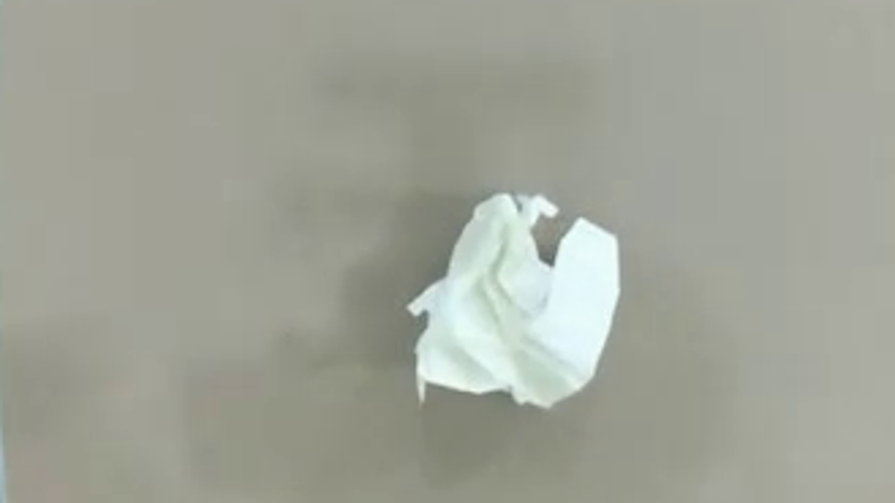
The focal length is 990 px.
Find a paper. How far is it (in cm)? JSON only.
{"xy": [520, 327], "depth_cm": 26.0}
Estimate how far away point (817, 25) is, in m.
0.291
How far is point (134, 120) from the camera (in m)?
0.281
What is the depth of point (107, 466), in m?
0.285
